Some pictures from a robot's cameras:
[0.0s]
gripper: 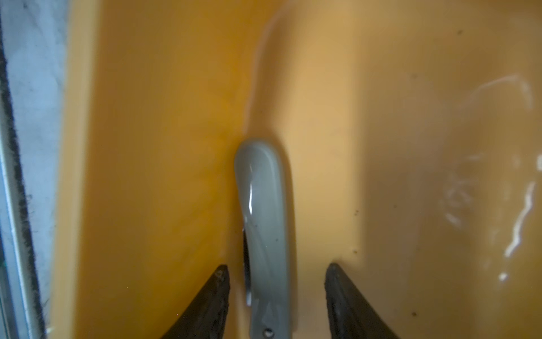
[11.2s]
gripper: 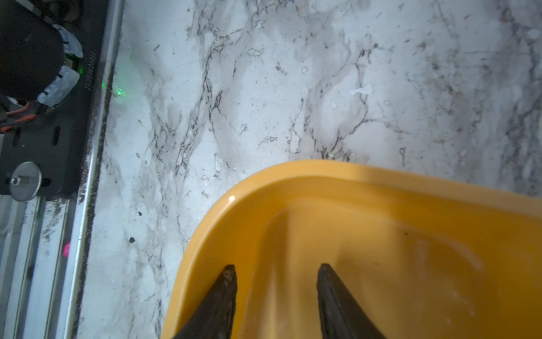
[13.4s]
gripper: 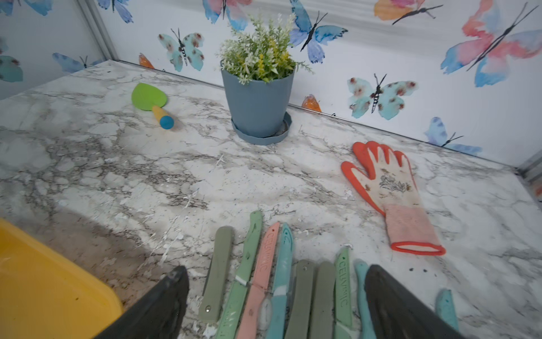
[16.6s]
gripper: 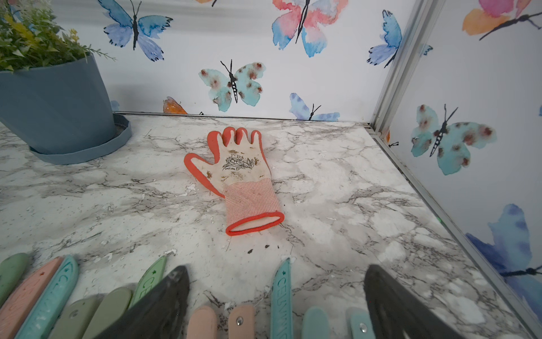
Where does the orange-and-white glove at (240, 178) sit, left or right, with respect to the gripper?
Left.
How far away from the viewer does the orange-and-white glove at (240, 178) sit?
26.9 cm.
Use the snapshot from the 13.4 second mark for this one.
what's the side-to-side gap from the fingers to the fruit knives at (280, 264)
Right: 0.9 cm.
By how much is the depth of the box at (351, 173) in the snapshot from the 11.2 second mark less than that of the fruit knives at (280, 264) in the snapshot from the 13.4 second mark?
17.7 cm.
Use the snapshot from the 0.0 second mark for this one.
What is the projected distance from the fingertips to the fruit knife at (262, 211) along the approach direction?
1.0 cm.
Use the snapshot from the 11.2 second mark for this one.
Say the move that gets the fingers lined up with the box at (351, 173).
Right: 2.7 cm; up: 5.7 cm.
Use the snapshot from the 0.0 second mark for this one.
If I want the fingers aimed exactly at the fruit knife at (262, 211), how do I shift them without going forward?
Left: 0.5 cm; up: 3.0 cm.
